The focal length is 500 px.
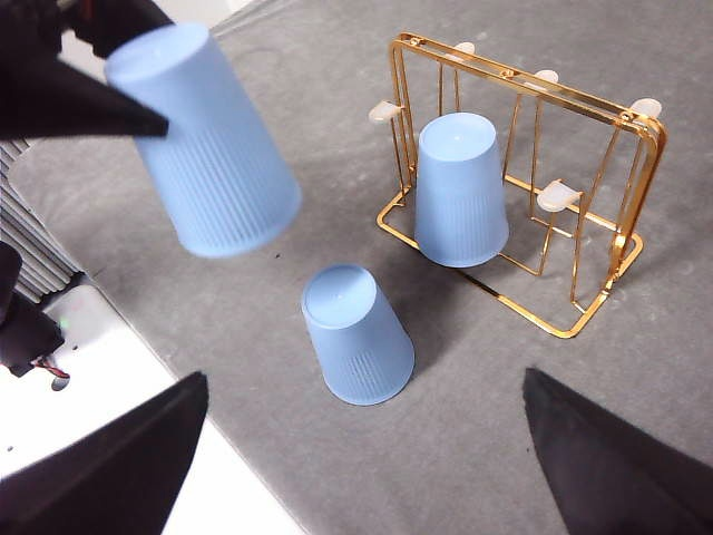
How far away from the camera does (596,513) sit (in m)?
0.091

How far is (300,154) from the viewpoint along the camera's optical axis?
2.048 feet

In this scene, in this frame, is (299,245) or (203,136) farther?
(299,245)

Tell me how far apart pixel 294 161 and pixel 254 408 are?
31.2 centimetres

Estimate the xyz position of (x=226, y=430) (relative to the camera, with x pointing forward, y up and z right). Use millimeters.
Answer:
(430, -141, -118)

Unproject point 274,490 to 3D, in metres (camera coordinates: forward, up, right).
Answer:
(0.392, -0.175, -0.071)

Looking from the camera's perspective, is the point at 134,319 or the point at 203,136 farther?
the point at 134,319

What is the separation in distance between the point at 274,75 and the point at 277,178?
55.5 cm

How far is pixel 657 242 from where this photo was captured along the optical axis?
453 mm

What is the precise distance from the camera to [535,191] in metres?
0.512

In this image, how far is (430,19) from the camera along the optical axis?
29.19 inches

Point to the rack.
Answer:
(623, 135)

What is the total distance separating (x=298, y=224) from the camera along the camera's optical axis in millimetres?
556

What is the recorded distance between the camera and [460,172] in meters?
0.363

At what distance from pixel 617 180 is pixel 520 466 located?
0.988 ft

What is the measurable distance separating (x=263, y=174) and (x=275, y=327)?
268 millimetres

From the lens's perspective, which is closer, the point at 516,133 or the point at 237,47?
the point at 516,133

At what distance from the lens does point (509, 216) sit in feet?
1.652
